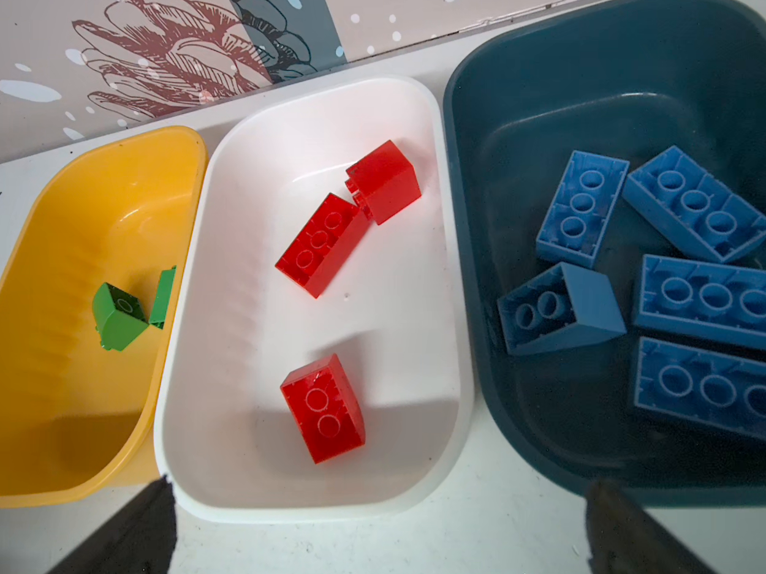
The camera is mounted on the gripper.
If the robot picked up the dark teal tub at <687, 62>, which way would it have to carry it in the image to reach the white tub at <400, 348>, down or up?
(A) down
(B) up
A
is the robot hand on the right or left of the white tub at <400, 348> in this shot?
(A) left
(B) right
A
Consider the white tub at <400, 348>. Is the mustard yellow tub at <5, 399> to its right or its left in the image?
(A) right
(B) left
B
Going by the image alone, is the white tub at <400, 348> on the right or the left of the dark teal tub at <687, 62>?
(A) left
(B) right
A
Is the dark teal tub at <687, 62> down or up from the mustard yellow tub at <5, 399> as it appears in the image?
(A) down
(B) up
B
